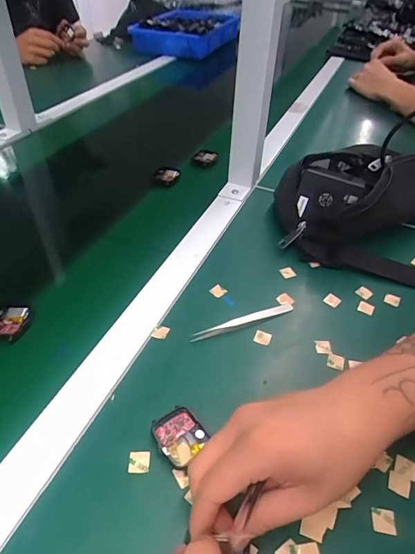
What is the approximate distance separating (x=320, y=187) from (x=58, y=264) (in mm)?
720

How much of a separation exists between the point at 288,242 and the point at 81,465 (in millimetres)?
331

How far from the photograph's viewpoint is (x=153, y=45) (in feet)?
4.093

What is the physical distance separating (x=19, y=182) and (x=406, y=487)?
2.821ft

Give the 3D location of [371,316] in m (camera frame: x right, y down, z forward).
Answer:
(0.176, 0.043, 0.422)

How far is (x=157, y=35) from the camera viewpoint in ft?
3.996

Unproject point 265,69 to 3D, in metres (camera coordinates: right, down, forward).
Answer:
(0.076, -0.269, 0.508)

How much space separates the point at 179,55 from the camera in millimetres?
1272

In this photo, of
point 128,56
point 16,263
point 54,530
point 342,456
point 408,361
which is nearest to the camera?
point 342,456

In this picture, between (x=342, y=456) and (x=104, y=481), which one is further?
(x=104, y=481)

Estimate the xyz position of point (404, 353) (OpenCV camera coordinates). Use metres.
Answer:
(0.152, 0.059, 0.303)

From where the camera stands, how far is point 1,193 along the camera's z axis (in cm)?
86.7

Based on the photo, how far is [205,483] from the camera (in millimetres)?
236

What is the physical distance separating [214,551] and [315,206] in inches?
15.10

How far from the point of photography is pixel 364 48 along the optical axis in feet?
4.301

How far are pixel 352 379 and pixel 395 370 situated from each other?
32mm

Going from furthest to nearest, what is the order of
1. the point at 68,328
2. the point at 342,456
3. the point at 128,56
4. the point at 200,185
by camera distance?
1. the point at 128,56
2. the point at 68,328
3. the point at 200,185
4. the point at 342,456

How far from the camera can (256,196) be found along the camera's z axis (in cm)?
59.4

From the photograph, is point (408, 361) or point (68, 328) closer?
point (408, 361)

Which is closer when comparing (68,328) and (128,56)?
(68,328)

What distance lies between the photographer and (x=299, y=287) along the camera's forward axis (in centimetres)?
45.1

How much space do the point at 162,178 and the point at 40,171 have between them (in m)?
0.359

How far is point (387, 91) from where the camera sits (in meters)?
0.951
